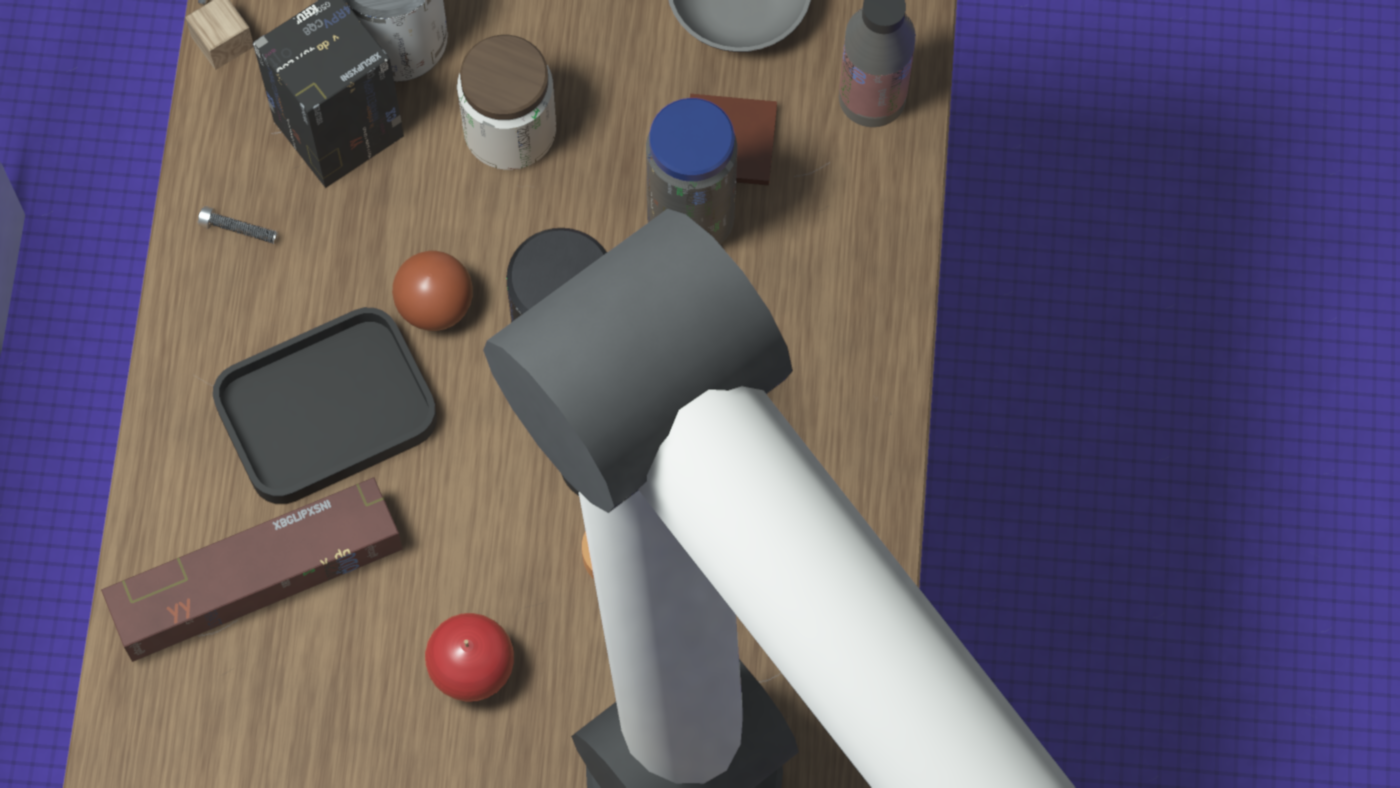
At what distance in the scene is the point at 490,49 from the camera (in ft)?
7.500

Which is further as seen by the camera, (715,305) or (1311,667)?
(1311,667)

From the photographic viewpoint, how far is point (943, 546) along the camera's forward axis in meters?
2.964

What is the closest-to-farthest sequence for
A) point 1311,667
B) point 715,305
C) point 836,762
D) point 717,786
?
point 715,305 < point 717,786 < point 836,762 < point 1311,667

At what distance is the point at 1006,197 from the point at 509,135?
2.944 ft

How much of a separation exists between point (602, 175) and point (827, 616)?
35.35 inches

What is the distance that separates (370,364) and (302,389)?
0.051 m

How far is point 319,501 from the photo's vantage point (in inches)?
87.69

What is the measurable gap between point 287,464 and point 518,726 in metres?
0.250

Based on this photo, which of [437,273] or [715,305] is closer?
[715,305]

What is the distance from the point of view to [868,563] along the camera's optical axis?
151.9cm

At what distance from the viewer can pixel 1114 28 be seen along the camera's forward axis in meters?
3.151

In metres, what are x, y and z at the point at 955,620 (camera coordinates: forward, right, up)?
(2.939, 0.231, -0.205)

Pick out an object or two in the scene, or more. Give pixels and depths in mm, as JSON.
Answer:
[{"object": "block", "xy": [219, 32], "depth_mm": 2358}, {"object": "jar", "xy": [693, 165], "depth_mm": 2204}]

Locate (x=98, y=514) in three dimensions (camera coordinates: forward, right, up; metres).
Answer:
(2.968, -0.550, -0.110)

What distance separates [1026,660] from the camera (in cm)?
292.7

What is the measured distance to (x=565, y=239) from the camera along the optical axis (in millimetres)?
2220

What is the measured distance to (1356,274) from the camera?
10.048ft
